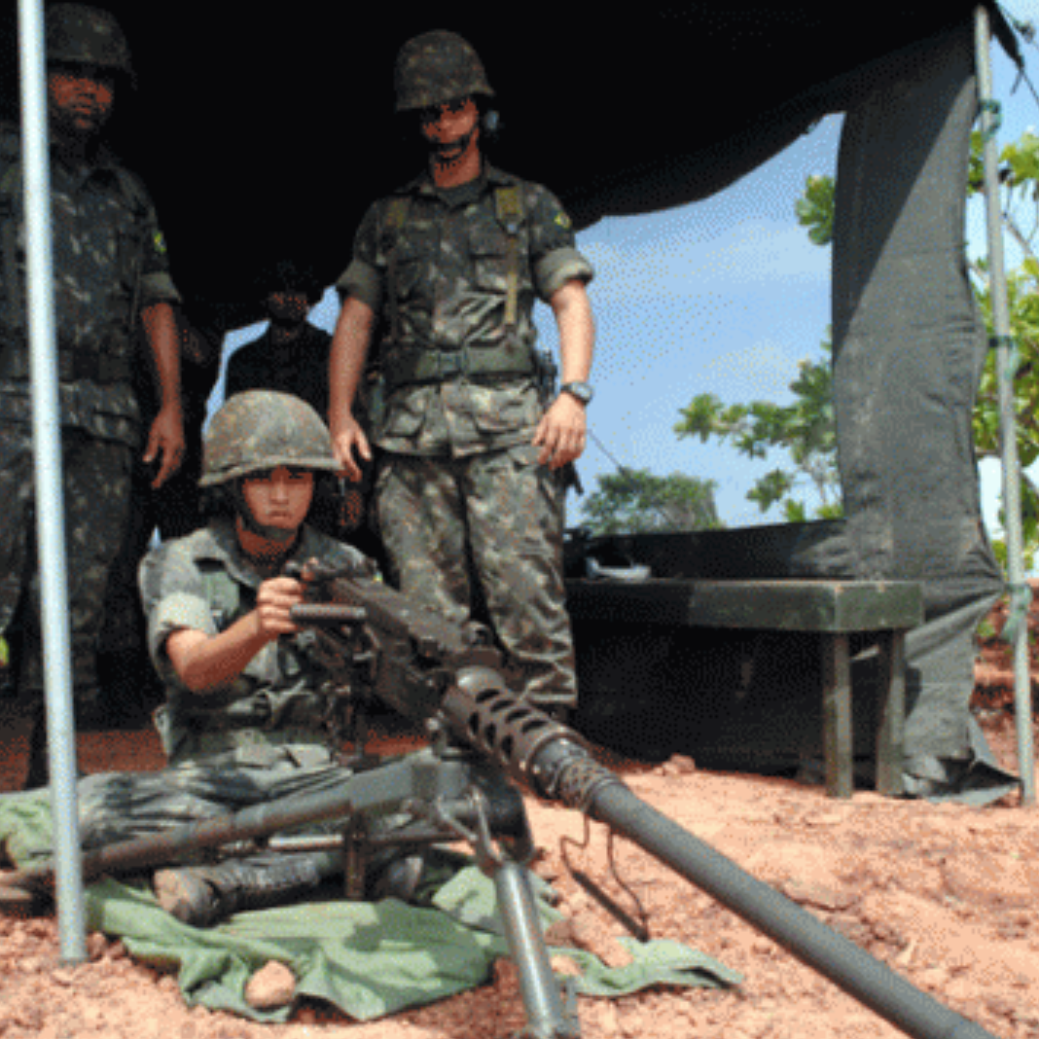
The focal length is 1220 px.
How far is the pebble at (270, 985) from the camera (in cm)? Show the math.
Opposite edges: (244, 986), (296, 986)
Physical size ~ 10.3 cm
Size in pixels = 296 - 244 = 52 px
Depth = focal length * physical size / size in pixels = 1220 * 10.3 / 52 = 241.7 cm
